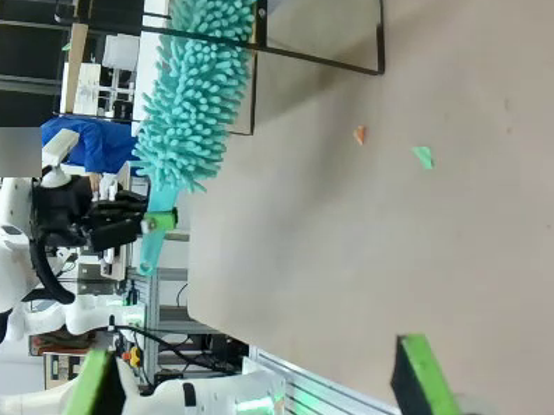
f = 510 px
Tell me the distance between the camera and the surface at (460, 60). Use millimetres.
It's roughly 441mm from the lens.
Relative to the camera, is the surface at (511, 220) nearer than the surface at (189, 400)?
yes
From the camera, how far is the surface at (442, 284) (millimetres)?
449mm.
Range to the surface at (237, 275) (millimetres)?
Maybe 945mm.
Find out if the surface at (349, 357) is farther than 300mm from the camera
yes
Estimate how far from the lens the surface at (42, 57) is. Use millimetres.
I'd estimate 4772mm.
